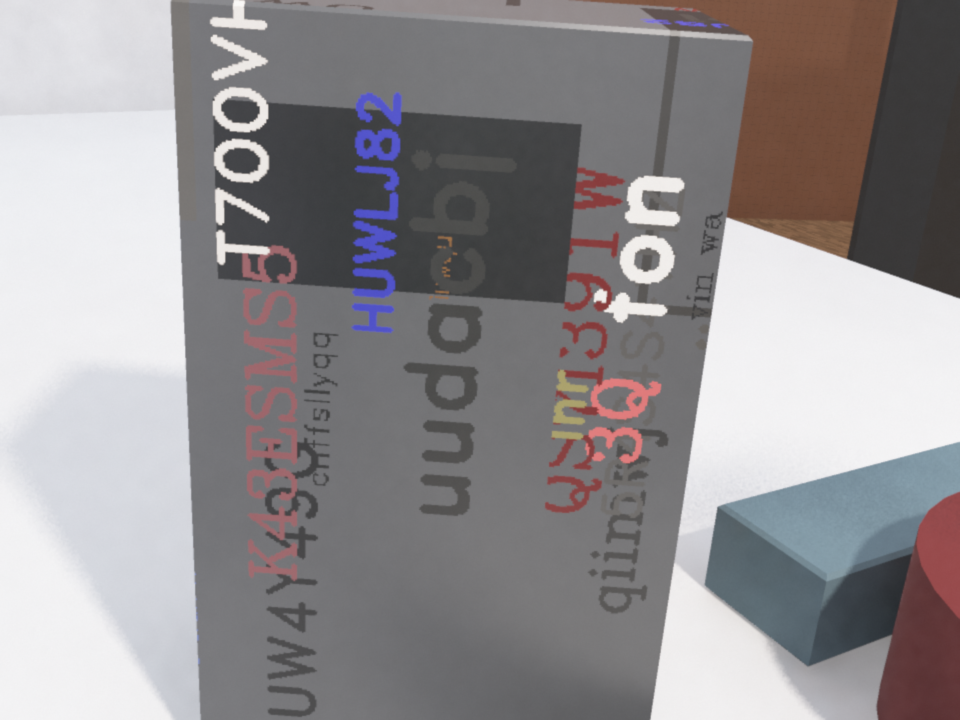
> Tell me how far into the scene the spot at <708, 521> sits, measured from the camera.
35.9 cm
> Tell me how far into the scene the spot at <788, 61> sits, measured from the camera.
351.0 cm
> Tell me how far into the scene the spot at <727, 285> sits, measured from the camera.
60.3 cm
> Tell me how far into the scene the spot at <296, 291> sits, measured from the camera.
20.1 cm
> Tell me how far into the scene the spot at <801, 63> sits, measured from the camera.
351.8 cm
